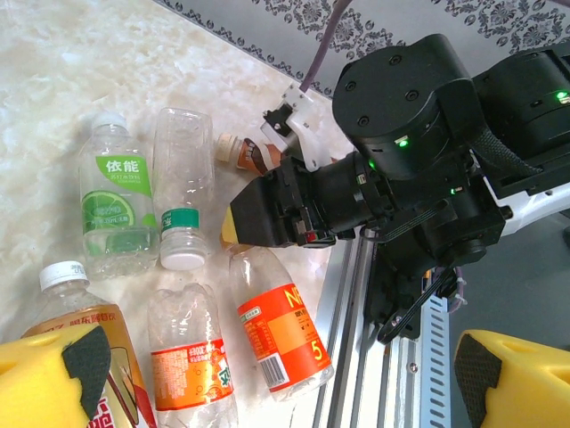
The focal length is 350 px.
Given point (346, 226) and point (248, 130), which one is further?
point (248, 130)

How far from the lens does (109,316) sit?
245 mm

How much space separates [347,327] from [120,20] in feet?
1.629

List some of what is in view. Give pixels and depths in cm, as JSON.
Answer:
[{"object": "orange-labelled bottle", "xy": [277, 342], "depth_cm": 28.4}, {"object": "green-labelled bottle", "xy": [117, 201], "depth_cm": 28.7}, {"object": "white-capped bottle", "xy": [67, 285], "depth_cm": 25.6}, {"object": "red-orange label", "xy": [189, 369], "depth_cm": 24.8}]

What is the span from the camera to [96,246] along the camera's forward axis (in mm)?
272

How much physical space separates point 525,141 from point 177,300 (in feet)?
0.841

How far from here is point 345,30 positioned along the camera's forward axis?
1.828 feet

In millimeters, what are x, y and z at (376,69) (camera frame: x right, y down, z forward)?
(54, -82, 193)

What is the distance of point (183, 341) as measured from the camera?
255 mm

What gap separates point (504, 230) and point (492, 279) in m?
0.218

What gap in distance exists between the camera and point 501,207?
1.042 ft

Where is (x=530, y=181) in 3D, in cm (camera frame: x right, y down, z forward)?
(15.4, -2.2, 21.3)

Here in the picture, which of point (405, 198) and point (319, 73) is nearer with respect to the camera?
point (405, 198)

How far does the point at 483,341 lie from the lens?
0.082 metres

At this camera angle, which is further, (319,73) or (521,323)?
(319,73)

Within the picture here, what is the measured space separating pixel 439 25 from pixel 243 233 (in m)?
0.459

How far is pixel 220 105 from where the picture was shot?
0.471 metres

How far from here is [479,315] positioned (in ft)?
1.518
